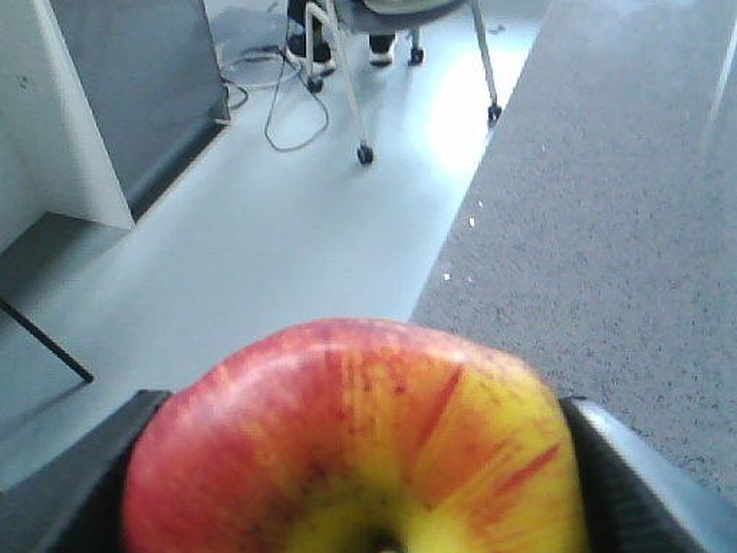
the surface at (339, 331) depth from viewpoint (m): 0.10
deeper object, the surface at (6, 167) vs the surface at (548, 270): surface at (6, 167)
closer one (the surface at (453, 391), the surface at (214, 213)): surface at (453, 391)
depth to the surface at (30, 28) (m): 1.74
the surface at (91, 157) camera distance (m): 2.01
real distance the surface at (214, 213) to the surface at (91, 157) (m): 0.39
